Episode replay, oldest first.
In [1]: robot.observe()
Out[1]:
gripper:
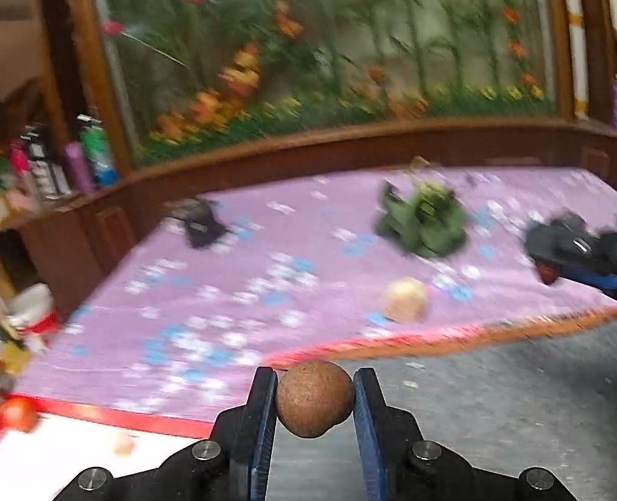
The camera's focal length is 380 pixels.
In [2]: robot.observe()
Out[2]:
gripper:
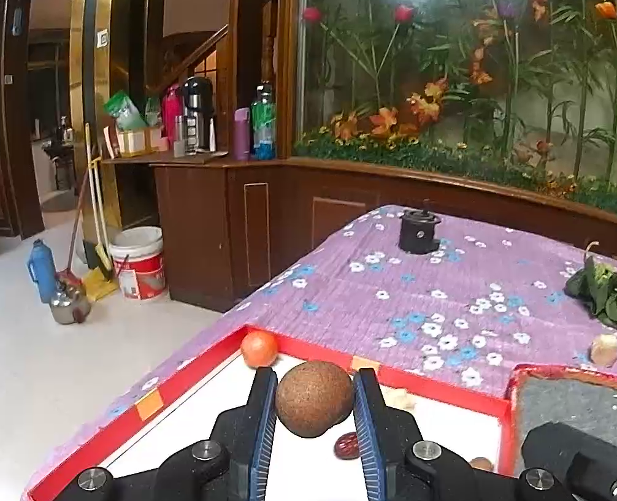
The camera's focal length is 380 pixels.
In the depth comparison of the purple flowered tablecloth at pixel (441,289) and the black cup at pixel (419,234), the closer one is the purple flowered tablecloth.
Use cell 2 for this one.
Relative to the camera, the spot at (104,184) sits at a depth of 190 centimeters.
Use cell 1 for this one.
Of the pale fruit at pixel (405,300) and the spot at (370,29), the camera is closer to the pale fruit at pixel (405,300).
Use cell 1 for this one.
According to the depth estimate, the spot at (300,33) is 122 centimeters from the camera.
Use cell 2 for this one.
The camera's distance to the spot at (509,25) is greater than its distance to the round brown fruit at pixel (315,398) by 100 centimeters.
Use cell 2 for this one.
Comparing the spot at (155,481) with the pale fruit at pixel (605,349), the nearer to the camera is the spot at (155,481).
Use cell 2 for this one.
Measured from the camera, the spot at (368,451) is 8 centimeters away.
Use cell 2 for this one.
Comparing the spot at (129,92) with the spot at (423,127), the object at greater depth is the spot at (129,92).
